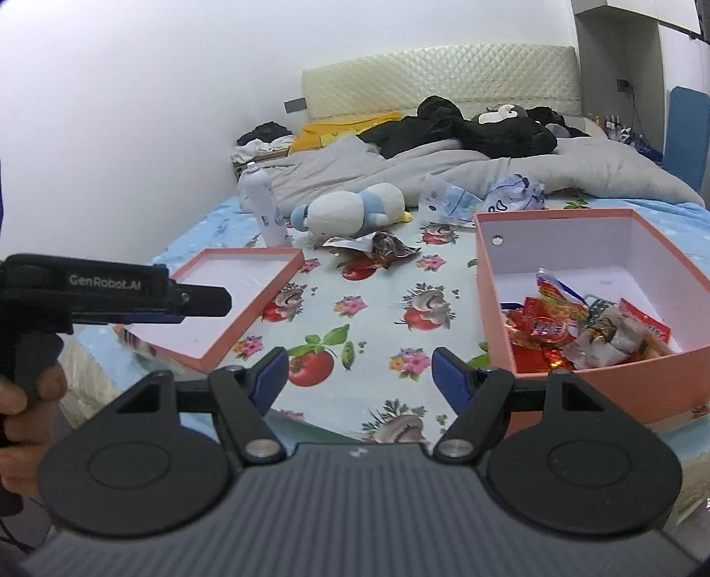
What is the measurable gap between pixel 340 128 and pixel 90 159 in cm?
143.5

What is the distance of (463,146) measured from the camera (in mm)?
991

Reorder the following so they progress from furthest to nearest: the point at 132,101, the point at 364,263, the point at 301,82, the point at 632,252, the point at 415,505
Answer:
1. the point at 301,82
2. the point at 132,101
3. the point at 364,263
4. the point at 632,252
5. the point at 415,505

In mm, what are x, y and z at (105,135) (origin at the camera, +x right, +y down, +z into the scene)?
(-1199, -653, 1097)

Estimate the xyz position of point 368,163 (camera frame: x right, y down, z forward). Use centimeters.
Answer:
(2.8, -37.2, 105.9)

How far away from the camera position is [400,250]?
2.049 ft

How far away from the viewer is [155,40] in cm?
120.9

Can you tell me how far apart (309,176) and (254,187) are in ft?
1.644

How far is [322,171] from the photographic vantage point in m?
1.133

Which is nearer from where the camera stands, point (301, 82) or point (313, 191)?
point (313, 191)

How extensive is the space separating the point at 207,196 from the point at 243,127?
0.634 meters

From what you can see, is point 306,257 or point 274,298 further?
point 306,257

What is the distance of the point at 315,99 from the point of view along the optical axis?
78.66 inches

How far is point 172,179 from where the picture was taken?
1544 millimetres

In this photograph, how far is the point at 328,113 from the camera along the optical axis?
2.016 meters

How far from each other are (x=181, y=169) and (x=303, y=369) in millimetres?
1656

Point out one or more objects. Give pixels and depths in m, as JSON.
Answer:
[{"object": "plush toy", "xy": [350, 210], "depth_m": 0.699}, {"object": "orange box", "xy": [621, 377], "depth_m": 0.198}]

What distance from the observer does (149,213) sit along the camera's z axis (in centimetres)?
141.7
